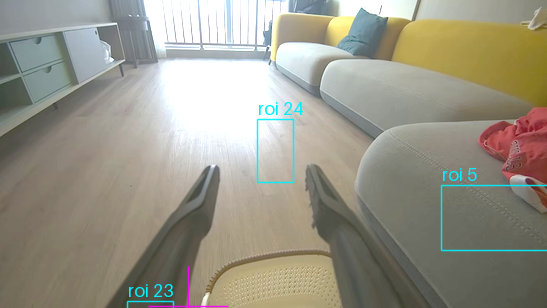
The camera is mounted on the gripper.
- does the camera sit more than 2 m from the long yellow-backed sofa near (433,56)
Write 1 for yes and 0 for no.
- 0
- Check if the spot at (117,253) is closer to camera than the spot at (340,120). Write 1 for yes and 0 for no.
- 1
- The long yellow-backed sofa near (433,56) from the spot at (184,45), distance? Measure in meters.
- 2.92 m.
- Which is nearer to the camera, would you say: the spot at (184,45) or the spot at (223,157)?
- The spot at (223,157).
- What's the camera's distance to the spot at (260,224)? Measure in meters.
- 0.73 m.
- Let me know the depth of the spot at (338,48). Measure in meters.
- 1.95 m.
